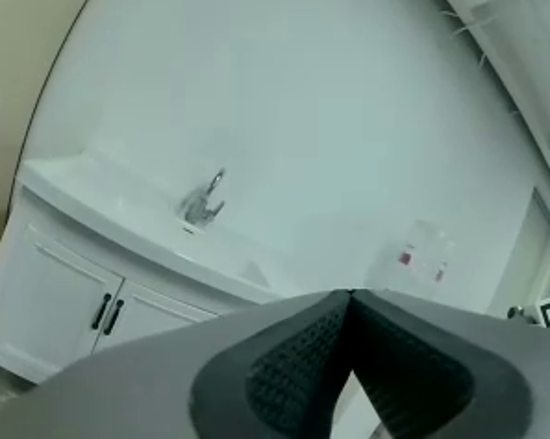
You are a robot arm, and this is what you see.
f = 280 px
does the spot at x=230, y=60 sit closer to the lens than the spot at x=354, y=195 does
yes
How far into the scene is the spot at x=328, y=37, counting from the camera?
124 cm
i need the depth for the spot at x=358, y=49
130 cm
From the camera, how far is the spot at x=499, y=28?
132 cm
please estimate depth for the spot at x=191, y=178
125 cm
